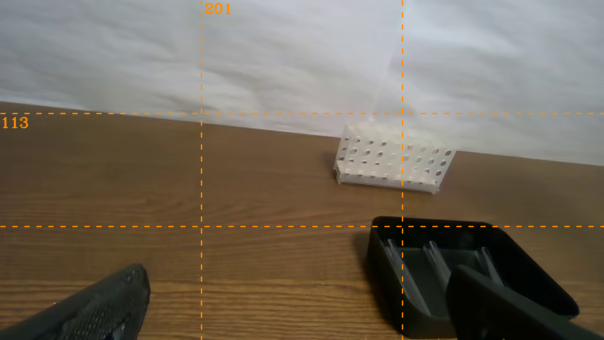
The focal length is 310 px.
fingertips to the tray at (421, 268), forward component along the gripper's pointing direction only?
20.5 cm
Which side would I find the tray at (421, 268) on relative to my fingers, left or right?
right
